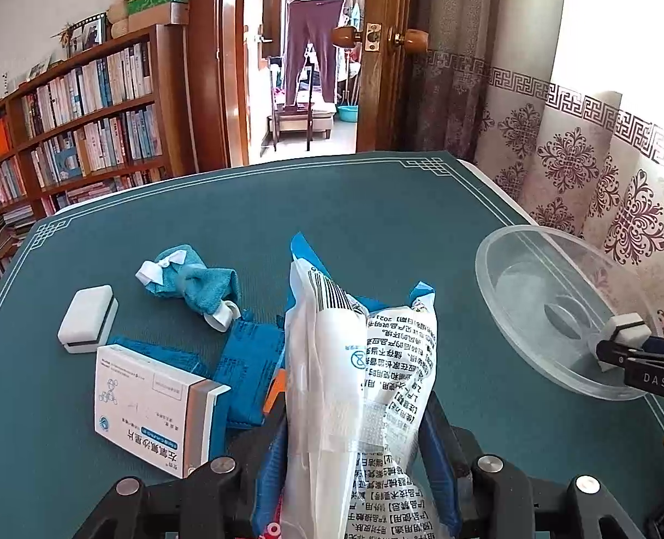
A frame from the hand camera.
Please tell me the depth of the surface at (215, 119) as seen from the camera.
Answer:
123.1 cm
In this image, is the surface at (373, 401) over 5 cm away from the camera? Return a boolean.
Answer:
True
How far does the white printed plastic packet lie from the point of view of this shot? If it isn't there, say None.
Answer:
8.8 cm
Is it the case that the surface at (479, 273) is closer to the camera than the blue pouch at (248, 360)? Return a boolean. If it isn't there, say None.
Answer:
False
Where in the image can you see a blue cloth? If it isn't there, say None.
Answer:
(194, 284)
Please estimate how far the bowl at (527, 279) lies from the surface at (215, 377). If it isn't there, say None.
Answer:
30.8 cm
